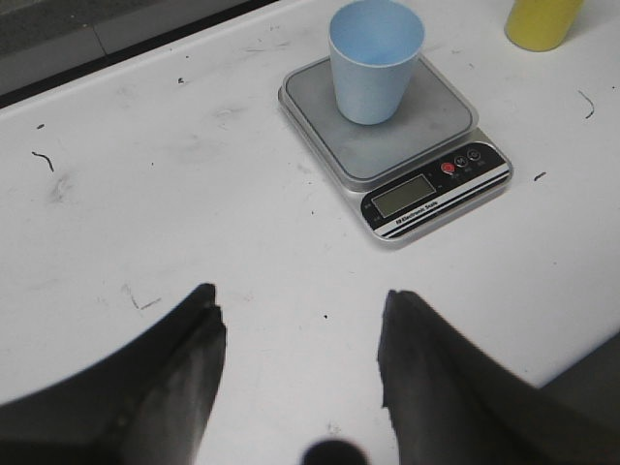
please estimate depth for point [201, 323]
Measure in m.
0.100 m or so.
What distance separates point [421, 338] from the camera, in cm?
I'd say 9.7 cm.
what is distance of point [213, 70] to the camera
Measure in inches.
Close to 20.5 in.
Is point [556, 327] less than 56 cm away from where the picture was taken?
Yes
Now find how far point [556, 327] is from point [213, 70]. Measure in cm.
About 41.3 cm.
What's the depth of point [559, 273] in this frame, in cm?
It's 39.7 cm away.
